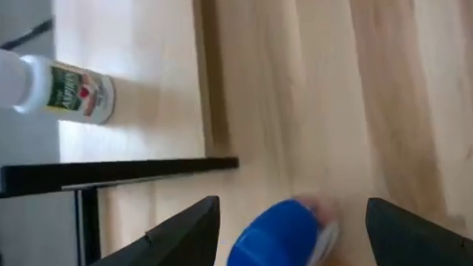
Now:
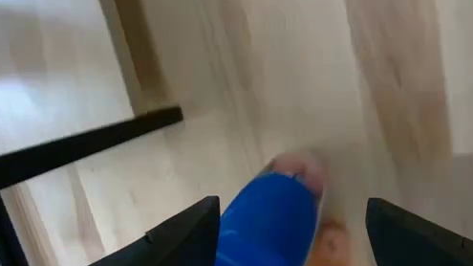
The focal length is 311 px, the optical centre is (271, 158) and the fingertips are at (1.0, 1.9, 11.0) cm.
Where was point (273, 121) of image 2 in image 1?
[304, 172]
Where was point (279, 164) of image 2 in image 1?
[299, 198]
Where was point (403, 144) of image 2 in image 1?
[404, 201]
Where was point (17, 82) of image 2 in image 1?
[136, 130]
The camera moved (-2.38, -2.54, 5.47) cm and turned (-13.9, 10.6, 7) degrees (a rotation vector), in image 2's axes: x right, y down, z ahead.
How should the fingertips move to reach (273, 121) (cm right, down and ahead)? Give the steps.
Same point in image 1: (304, 172)
Lens distortion: small
Without the rotation = (304, 172) rotated by (13.9, -10.6, -7) degrees = (243, 95)
Parallax in x = 243 − 273 = -30 px
Pixels from centre = 243 − 271 = -28 px
Depth = (focal length × move right − pixels from centre × move ahead) / parallax = (311 × (-2.38) − (-28) × 5.47) / (-30) = (-740.18 − (-153.16)) / (-30) = -587.02 / (-30) = 19.6 cm
Right of the camera = (x − centre x) × depth / focal length = (273 − 271) × 19.6 / 311 = 0.1 cm
Down from the camera = (y − centre y) × depth / focal length = (121 − 158) × 19.6 / 311 = -2.3 cm
Offset = (right, down, depth) − fingertips = (0.1, -2.3, 19.6) − (1.0, 1.9, 11.0) = (-0.9, -4.2, 8.6) cm
If I closed now, would that point be between the fingertips? no
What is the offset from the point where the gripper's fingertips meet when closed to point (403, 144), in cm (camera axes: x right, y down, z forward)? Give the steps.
Same point in image 1: (404, 201)
Lens distortion: small
Without the rotation = (404, 201) rotated by (13.9, -10.6, -7) degrees = (340, 113)
Parallax in x = 340 − 403 = -63 px
Pixels from centre = 340 − 271 = 69 px
Depth = (focal length × move right − pixels from centre × move ahead) / parallax = (311 × (-2.38) − 69 × 5.47) / (-63) = (-740.18 − 377.43) / (-63) = -1117.61 / (-63) = 17.7 cm
Right of the camera = (x − centre x) × depth / focal length = (403 − 271) × 17.7 / 311 = 7.5 cm
Down from the camera = (y − centre y) × depth / focal length = (144 − 158) × 17.7 / 311 = -0.8 cm
Offset = (right, down, depth) − fingertips = (7.5, -0.8, 17.7) − (1.0, 1.9, 11.0) = (6.5, -2.7, 6.7) cm
If I closed now, would that point be between the fingertips? no
